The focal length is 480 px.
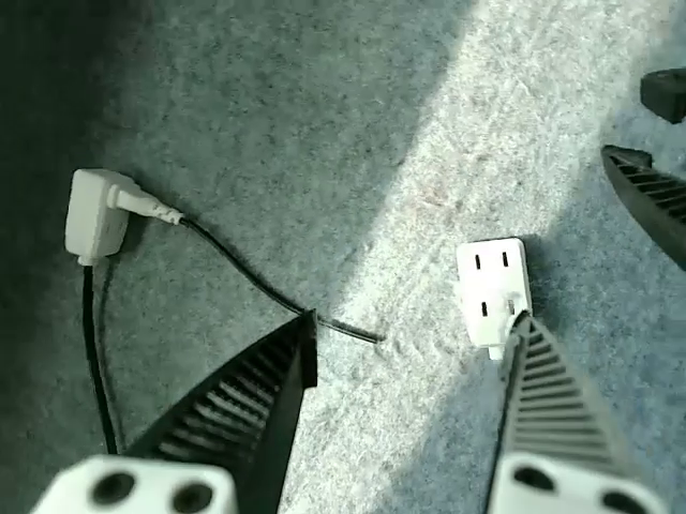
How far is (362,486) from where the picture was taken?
268mm

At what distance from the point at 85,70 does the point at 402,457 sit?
29.0cm

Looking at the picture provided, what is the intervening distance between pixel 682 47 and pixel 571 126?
2.15 inches

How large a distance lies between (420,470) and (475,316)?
92 mm

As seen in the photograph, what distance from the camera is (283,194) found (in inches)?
10.45

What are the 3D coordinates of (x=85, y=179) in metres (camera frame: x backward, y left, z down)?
(-0.273, 0.145, -0.044)

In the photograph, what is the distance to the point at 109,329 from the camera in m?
0.308

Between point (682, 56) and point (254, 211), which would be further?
point (254, 211)

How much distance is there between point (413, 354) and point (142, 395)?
0.174 meters

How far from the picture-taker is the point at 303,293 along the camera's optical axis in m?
0.269

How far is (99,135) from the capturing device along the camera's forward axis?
0.964 feet

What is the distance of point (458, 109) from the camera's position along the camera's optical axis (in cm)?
23.6

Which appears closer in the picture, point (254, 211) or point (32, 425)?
point (254, 211)

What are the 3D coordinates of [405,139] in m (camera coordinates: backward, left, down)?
(-0.245, -0.032, -0.059)

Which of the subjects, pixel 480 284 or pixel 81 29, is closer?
pixel 480 284

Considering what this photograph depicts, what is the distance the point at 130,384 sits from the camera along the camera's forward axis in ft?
1.004

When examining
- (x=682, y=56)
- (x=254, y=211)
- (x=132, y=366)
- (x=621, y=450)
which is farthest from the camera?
(x=132, y=366)

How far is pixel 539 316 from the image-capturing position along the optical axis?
23.5 cm

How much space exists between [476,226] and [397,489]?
147 millimetres

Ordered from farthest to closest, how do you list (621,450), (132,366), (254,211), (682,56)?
(132,366)
(254,211)
(682,56)
(621,450)

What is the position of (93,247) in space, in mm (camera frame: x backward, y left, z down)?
(-283, 145, -5)

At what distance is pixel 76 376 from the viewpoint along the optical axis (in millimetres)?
319

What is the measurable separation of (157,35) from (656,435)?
1.083ft
